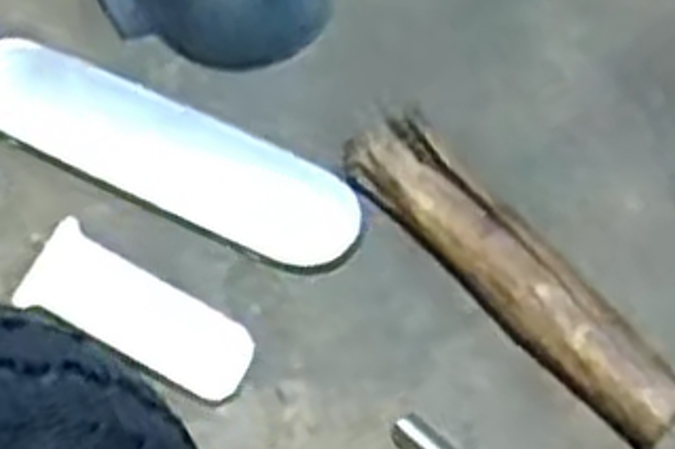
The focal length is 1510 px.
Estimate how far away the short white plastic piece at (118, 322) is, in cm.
70.8
